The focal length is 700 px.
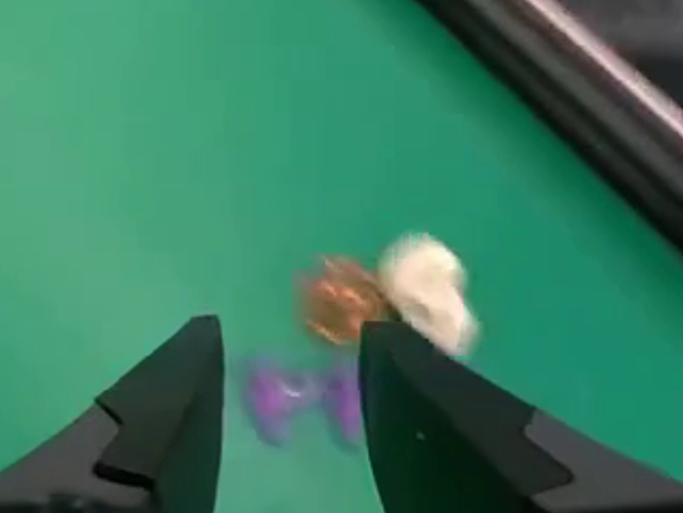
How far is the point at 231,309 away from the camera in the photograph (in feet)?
0.681

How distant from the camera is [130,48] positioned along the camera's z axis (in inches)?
9.59

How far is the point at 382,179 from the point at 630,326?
0.283 feet

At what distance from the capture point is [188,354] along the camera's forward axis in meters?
0.089

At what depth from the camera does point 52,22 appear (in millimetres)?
242

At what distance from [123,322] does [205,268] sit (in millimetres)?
30

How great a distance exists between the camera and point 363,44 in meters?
0.262

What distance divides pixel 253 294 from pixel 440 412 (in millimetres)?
141

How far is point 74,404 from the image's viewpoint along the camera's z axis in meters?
0.187

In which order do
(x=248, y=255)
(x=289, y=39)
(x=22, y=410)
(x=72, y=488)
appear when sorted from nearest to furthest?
1. (x=72, y=488)
2. (x=22, y=410)
3. (x=248, y=255)
4. (x=289, y=39)

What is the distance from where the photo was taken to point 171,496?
0.212 feet

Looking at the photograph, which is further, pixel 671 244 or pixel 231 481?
pixel 671 244

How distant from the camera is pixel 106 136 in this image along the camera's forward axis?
0.226 m

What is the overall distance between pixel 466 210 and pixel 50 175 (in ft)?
0.447

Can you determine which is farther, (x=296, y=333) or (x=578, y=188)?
(x=578, y=188)

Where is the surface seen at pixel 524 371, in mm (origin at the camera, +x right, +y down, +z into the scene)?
(52, 33, 214)

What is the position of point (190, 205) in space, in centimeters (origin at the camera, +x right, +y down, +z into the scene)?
(-4.9, -1.6, 22.0)

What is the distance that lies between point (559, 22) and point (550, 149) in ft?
0.156

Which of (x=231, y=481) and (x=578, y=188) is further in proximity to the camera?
(x=578, y=188)

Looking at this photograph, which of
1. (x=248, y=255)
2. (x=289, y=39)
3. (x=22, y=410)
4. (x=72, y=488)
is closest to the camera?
(x=72, y=488)

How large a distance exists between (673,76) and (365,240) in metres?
0.588

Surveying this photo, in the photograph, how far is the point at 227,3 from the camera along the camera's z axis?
26.1 cm

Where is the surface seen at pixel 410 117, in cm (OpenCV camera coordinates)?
(2.3, -4.9, 24.9)
